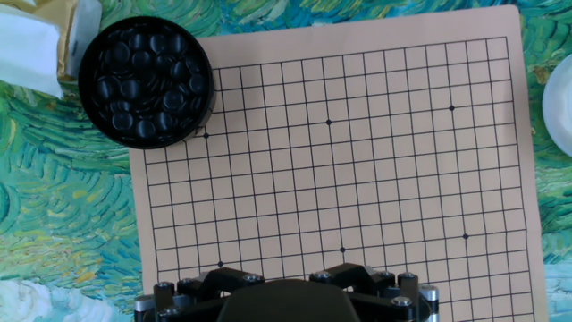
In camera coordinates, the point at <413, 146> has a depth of 44.8 cm.
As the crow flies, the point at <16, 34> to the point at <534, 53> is 53.3 cm.
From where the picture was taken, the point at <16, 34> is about 37.9 cm away.
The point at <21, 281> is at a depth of 44.6 cm.
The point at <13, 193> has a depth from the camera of 44.3 cm.
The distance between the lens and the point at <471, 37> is 44.6 cm.
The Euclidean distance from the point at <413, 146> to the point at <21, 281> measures 45.9 cm.
